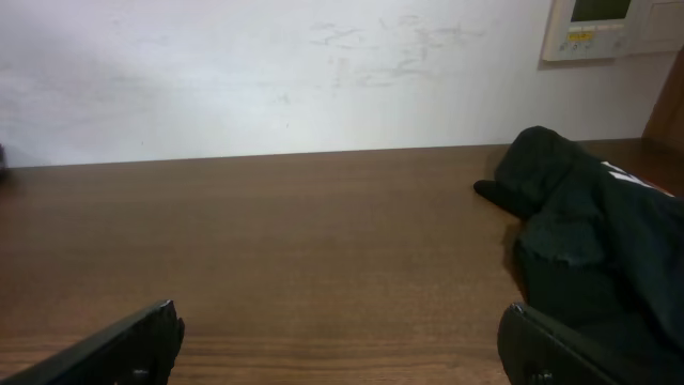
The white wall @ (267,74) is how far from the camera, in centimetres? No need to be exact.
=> 57 cm
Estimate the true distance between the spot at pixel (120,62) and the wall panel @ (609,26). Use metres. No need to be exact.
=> 0.77 m
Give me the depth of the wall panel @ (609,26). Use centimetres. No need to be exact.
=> 52 cm
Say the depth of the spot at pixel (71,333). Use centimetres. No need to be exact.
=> 31 cm
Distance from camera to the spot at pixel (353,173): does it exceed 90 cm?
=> no
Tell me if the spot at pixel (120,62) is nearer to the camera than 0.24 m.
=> no
